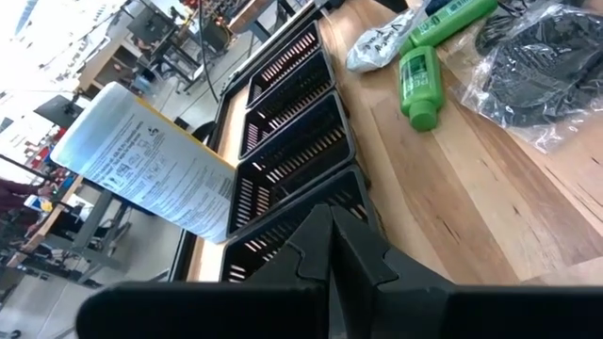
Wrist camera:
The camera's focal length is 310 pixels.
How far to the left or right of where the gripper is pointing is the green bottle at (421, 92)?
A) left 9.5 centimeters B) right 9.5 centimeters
B
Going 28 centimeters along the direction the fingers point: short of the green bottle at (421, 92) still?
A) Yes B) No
B
